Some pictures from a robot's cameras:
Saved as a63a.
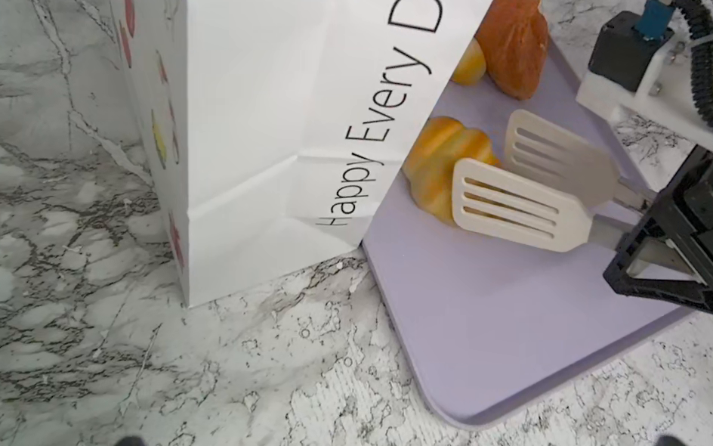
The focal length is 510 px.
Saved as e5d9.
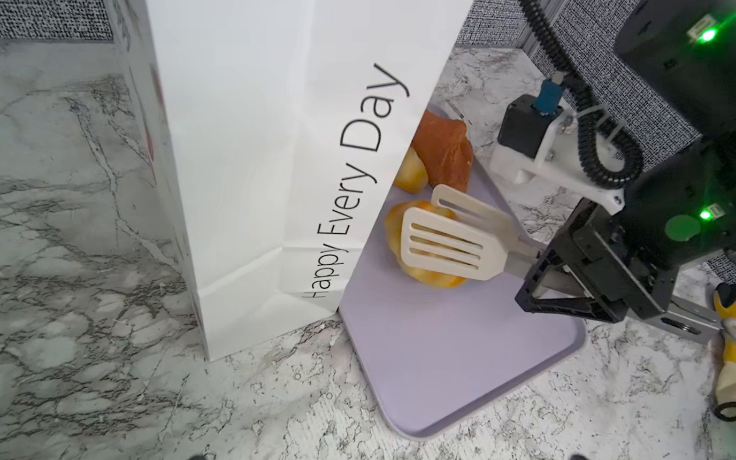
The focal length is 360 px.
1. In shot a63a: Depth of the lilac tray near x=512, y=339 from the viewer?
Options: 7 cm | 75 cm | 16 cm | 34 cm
34 cm
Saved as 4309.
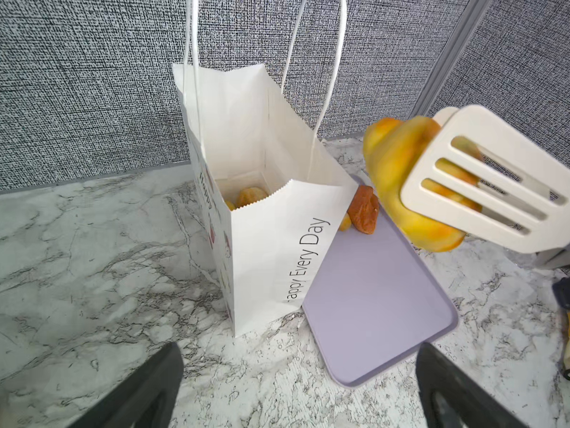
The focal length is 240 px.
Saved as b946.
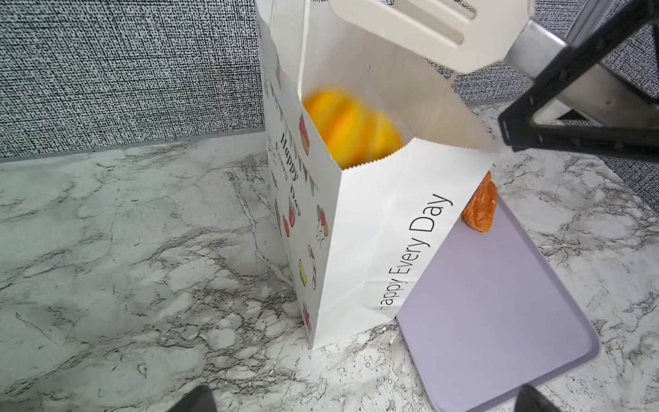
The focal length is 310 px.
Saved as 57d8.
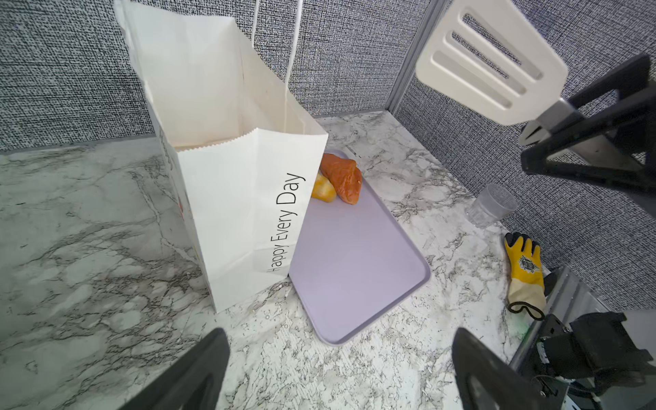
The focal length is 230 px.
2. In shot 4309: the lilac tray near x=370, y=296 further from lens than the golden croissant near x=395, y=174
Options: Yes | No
Yes
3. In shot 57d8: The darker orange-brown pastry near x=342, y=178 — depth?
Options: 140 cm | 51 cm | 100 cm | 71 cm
51 cm
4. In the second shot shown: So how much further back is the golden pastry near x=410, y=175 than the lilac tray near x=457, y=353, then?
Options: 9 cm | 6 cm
9 cm
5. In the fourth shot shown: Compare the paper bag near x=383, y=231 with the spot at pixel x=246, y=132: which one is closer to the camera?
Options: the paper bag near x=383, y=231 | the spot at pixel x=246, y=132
the paper bag near x=383, y=231
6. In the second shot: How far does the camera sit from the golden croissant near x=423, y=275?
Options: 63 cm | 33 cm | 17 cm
33 cm
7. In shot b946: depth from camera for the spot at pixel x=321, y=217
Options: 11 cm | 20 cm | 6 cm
20 cm
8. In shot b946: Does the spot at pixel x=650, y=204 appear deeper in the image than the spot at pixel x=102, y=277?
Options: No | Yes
Yes
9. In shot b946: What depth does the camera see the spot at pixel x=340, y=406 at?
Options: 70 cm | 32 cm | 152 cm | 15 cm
32 cm
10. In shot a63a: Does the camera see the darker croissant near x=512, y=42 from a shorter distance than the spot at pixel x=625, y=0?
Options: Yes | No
Yes
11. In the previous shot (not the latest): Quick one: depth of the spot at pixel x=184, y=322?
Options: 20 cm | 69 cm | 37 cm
37 cm
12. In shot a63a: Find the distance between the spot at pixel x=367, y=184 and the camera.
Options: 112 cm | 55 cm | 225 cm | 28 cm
28 cm
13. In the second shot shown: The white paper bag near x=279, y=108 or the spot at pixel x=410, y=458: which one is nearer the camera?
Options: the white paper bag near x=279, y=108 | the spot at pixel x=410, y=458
the white paper bag near x=279, y=108
